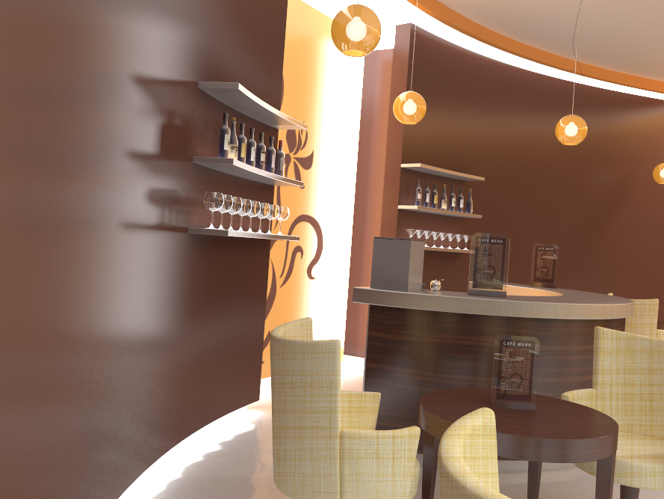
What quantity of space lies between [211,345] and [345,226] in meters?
3.47

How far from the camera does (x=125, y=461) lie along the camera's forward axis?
3.23m

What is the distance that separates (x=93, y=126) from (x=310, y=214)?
467cm

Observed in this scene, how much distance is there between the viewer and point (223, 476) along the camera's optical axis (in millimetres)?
3820

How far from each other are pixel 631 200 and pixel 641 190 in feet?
0.75

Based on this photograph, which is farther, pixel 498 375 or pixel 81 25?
pixel 498 375

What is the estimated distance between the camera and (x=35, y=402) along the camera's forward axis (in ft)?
6.55

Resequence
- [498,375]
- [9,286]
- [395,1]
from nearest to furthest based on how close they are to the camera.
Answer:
1. [9,286]
2. [498,375]
3. [395,1]

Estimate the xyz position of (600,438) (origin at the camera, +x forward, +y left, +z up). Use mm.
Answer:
(2650, -1076, -758)

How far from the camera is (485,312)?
4.10 m

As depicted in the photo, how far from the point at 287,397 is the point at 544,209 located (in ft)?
22.9

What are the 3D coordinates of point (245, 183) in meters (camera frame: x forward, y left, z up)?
(4.79, 0.63, 0.48)

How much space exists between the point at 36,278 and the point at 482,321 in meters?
2.90

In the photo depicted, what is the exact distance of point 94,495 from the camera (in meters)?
2.81

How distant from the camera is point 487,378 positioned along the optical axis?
416cm

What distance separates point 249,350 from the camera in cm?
504

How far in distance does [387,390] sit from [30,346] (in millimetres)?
2734

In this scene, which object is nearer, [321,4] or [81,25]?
[81,25]

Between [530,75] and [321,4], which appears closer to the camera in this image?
[321,4]

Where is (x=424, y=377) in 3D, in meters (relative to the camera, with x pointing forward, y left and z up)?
(4.20, -0.59, -0.81)

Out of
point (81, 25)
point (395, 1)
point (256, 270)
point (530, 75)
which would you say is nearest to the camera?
point (81, 25)

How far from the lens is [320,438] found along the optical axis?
99.9 inches

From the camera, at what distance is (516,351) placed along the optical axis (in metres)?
3.03
